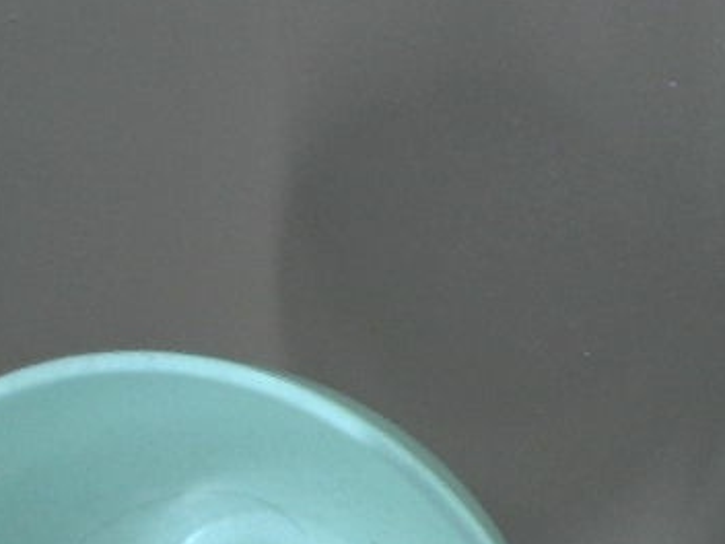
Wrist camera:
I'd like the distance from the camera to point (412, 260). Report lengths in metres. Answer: 0.27 m, roughly.
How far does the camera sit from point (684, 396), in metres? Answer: Roughly 0.23 m from the viewpoint.
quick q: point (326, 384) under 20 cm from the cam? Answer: no
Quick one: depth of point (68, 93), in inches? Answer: That's 13 in.
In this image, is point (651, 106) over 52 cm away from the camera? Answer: no
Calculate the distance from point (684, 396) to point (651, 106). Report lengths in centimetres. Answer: Estimated: 7 cm.
